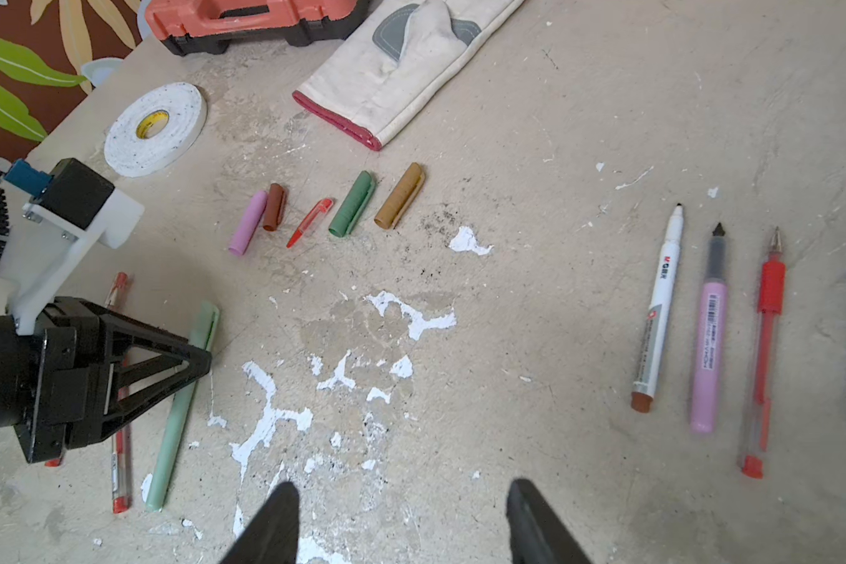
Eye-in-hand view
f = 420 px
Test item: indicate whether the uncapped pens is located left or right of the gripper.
The uncapped pens? right.

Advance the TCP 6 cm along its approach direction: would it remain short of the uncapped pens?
yes

